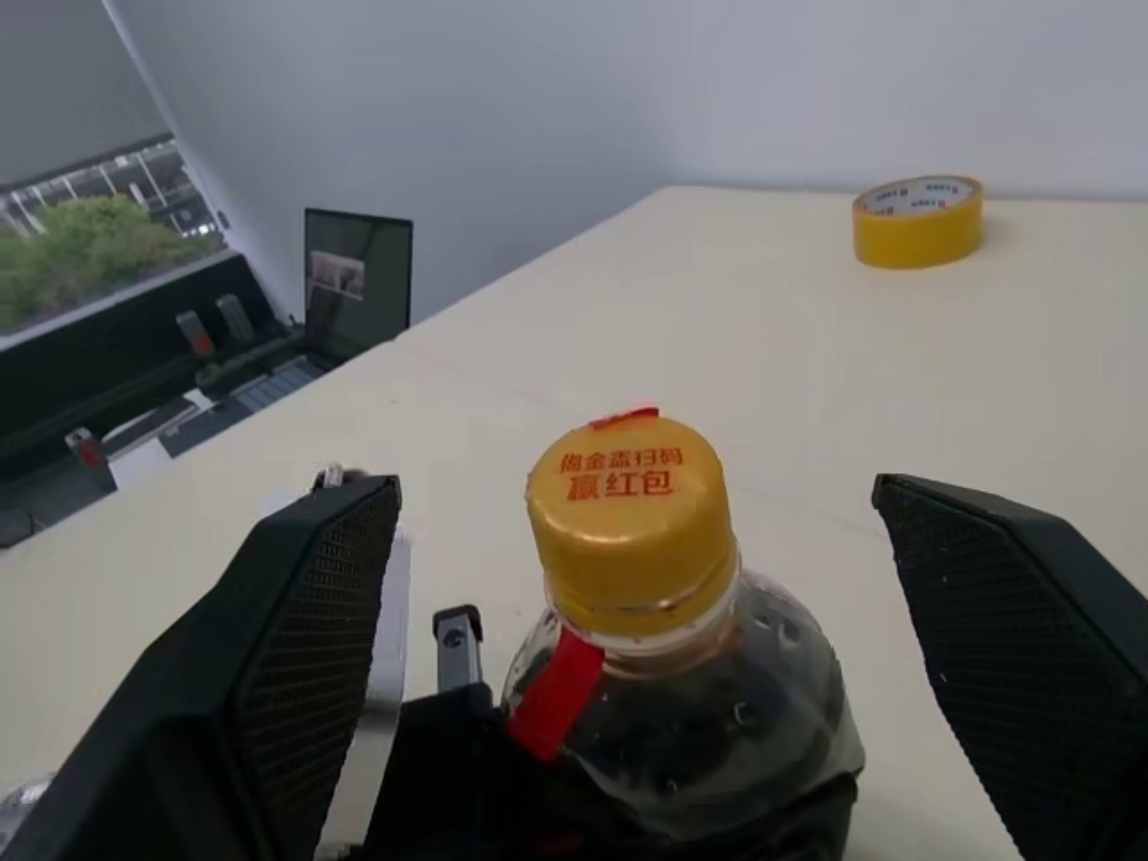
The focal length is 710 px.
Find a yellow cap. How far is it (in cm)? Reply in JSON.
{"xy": [628, 503], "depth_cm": 8.9}
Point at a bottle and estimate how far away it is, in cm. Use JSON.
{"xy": [671, 680], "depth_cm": 10.4}
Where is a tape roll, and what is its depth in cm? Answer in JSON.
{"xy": [919, 223], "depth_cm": 52.1}
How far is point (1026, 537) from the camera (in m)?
0.074
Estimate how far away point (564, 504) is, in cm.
9.2
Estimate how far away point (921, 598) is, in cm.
9.3
